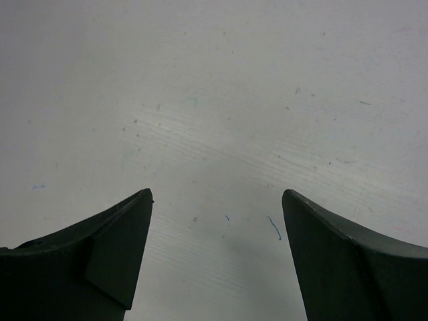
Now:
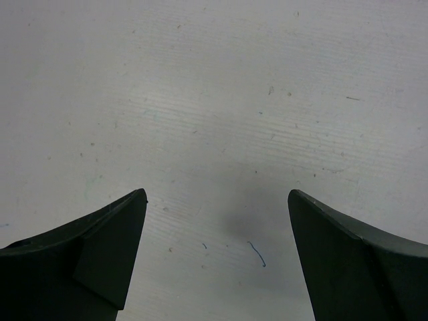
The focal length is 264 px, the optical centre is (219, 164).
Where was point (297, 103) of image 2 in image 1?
[318, 103]
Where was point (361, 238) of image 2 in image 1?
on the gripper
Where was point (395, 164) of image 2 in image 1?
[398, 159]
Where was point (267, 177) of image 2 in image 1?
[289, 161]
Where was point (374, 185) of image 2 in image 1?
[380, 175]
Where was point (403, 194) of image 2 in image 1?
[404, 184]
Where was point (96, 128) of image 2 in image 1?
[141, 107]
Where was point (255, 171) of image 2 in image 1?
[278, 155]
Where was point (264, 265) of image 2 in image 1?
[280, 239]
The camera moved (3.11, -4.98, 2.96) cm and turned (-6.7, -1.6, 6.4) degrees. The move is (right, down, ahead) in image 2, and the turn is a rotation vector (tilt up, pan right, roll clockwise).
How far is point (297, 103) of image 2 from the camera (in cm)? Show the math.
In image 1: (318, 103)
Lens distortion: small
Without the rotation = (318, 103) rotated by (6.7, 1.6, -6.4) degrees = (321, 57)
Parallax in y = 57 - 103 = -46 px
Pixels from centre = 57 - 164 = -107 px
Depth = (focal length * move down - pixels from centre * move ahead) / parallax = (264 * (-4.98) - (-107) * 2.96) / (-46) = (-1314.72 - (-316.72)) / (-46) = -998 / (-46) = 21.7 cm
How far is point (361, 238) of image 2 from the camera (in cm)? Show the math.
In image 1: it moves with the camera, so can't triangulate
Depth by eye ≈ 8.0 cm
